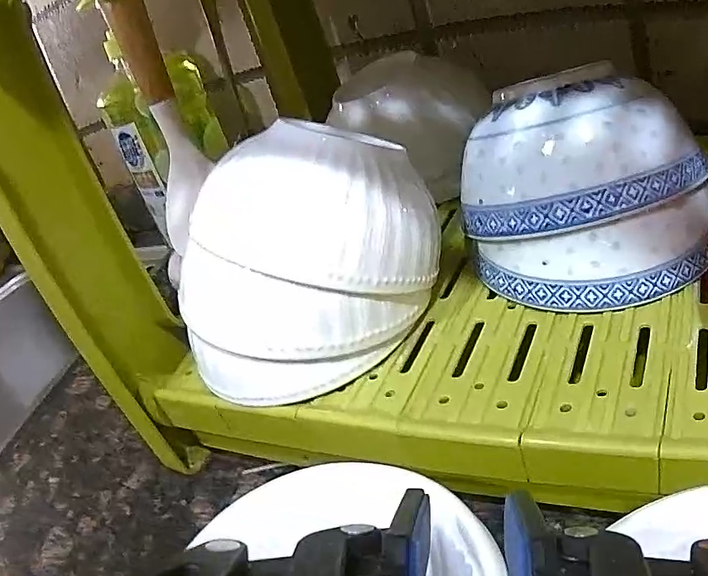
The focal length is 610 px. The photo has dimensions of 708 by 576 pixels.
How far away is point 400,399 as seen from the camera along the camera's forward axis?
0.248 m

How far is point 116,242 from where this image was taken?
29.6 cm

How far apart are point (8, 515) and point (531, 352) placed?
36.8 cm

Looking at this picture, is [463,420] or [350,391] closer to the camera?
[463,420]

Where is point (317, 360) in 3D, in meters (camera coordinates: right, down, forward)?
(-0.015, 0.030, 0.256)

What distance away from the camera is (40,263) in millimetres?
258

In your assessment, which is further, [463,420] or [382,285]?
[382,285]

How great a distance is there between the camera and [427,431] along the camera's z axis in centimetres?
22.8

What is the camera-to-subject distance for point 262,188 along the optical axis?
249 millimetres

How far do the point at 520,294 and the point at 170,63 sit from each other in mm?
379

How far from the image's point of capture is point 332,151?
0.252 meters

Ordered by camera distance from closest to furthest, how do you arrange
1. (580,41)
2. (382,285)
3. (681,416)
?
(681,416) < (382,285) < (580,41)

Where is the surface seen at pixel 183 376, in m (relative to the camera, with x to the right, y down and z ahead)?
(-0.091, 0.044, 0.315)

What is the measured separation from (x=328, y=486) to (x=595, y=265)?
13.7 centimetres

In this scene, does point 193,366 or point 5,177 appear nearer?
point 5,177

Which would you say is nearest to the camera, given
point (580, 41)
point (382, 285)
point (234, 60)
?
point (382, 285)

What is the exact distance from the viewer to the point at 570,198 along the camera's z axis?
9.25 inches

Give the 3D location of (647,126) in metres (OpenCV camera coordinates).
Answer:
(0.118, -0.070, 0.230)

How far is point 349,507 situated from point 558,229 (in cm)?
13.6

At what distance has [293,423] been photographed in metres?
0.262

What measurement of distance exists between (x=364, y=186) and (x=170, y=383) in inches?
5.82

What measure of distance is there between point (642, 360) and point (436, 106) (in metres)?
0.196

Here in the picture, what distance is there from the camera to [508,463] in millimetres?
215
